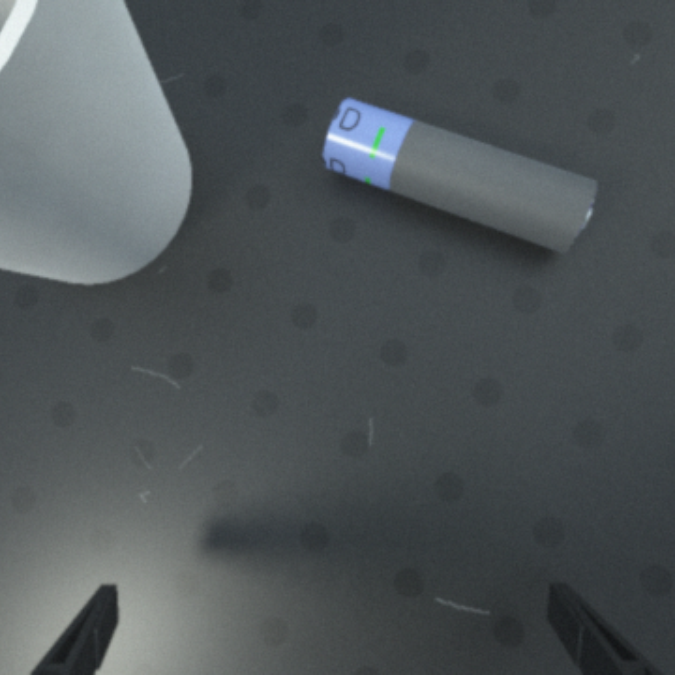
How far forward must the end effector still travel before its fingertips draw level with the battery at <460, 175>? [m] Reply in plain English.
Along the gripper's pointing direction, the battery at <460, 175> lies ahead of the fingertips by 0.031 m.
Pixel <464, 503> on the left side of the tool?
No
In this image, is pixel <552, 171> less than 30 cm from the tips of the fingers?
Yes
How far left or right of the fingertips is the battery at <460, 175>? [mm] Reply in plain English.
With respect to the gripper tips, the lateral displacement of the battery at <460, 175> is 31 mm right.
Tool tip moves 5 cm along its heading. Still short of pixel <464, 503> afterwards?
No
